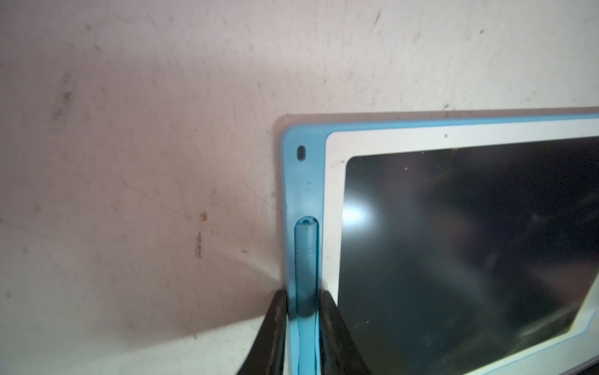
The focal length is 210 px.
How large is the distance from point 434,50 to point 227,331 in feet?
0.443

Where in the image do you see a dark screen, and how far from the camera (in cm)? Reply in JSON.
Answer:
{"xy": [469, 243], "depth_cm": 10.6}

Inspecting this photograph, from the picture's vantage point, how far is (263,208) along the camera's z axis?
7.9cm

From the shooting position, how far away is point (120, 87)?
0.057 metres

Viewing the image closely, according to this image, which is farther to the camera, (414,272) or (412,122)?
(414,272)

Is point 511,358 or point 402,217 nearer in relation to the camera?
point 402,217

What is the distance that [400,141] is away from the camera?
79 mm

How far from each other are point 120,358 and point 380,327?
0.392ft

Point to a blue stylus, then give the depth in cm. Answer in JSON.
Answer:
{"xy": [305, 259], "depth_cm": 8.6}

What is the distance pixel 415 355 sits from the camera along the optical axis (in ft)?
0.430

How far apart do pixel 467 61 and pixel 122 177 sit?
5.02 inches

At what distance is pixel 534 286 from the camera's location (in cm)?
13.7

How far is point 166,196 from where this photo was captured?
0.069 meters

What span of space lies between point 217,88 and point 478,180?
0.368 feet

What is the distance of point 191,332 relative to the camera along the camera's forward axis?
0.088 metres

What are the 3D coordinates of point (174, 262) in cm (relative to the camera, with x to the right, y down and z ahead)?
(-4.6, 2.7, 7.7)

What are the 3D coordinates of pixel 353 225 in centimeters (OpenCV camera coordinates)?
(2.3, 1.6, 8.8)

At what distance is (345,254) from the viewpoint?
92mm

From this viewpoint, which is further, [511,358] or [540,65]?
[511,358]
